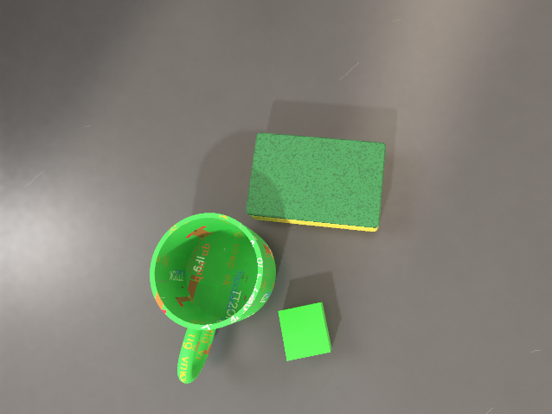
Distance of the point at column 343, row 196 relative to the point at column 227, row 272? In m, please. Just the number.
0.109
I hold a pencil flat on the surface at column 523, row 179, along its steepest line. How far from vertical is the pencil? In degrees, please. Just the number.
90
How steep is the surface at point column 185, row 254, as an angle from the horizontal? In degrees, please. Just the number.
87
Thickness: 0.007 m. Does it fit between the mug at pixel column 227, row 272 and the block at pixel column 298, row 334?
yes
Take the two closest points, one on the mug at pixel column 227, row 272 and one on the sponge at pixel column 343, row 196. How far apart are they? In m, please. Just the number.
0.009
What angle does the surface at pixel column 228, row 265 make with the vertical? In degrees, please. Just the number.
90
